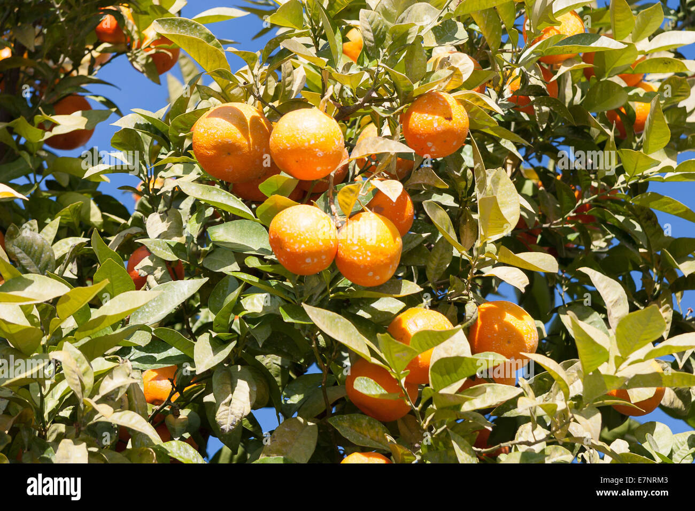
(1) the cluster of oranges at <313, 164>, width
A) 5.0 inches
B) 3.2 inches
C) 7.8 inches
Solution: C) 7.8 inches
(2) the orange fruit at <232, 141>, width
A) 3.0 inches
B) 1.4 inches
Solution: A) 3.0 inches
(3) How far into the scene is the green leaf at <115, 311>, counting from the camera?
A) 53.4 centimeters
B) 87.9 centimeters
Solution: B) 87.9 centimeters
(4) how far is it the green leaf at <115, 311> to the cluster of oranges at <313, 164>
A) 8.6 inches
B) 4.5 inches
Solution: A) 8.6 inches
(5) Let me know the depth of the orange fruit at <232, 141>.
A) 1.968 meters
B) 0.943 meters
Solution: B) 0.943 meters
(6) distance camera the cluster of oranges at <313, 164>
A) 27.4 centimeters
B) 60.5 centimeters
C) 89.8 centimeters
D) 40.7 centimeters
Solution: C) 89.8 centimeters
